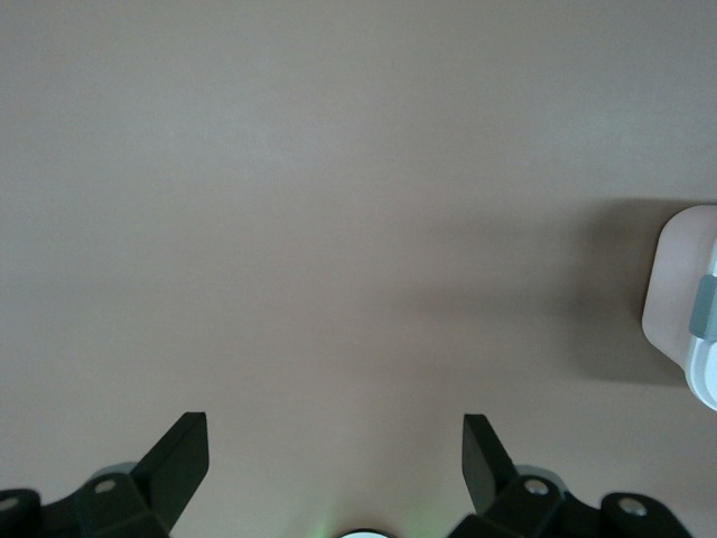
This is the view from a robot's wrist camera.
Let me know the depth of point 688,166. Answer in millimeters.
550 millimeters
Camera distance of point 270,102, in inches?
21.9 inches
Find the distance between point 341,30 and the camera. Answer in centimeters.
53.3 centimeters
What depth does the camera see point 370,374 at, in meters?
0.634 meters
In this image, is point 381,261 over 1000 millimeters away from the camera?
no
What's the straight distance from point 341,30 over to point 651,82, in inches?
15.3 inches
